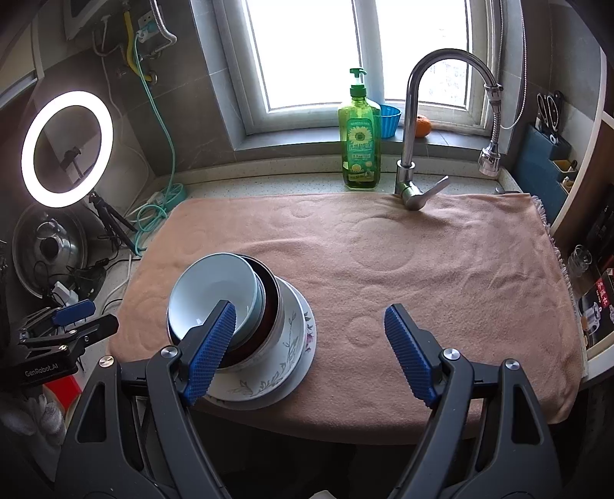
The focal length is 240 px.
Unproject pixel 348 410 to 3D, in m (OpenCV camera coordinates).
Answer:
(0.048, 0.202, 0.231)

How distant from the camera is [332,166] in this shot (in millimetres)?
600

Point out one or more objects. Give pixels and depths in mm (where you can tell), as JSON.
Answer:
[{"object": "pan lid", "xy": [45, 250]}, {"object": "ring light", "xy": [66, 150]}, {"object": "orange", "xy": [422, 126], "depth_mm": 499}, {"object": "green soap bottle", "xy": [359, 142], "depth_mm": 456}]

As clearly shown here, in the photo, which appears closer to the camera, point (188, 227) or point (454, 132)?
point (188, 227)

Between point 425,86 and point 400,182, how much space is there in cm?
40.2

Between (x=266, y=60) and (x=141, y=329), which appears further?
(x=266, y=60)

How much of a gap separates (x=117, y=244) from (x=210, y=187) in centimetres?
33.4

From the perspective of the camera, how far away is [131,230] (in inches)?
23.17

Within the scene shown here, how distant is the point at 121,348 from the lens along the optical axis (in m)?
0.307

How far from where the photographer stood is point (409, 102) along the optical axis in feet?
1.051

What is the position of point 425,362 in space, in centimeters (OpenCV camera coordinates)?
(4.3, 4.4, 7.2)

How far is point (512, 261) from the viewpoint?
0.309m

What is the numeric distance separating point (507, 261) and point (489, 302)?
103 mm

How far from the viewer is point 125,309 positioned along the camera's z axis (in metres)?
0.361

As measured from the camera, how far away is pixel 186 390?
0.208 ft

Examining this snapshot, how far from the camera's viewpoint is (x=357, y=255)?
0.379m

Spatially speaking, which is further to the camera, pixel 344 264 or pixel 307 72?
pixel 307 72

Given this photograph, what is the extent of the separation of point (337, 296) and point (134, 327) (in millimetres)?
379
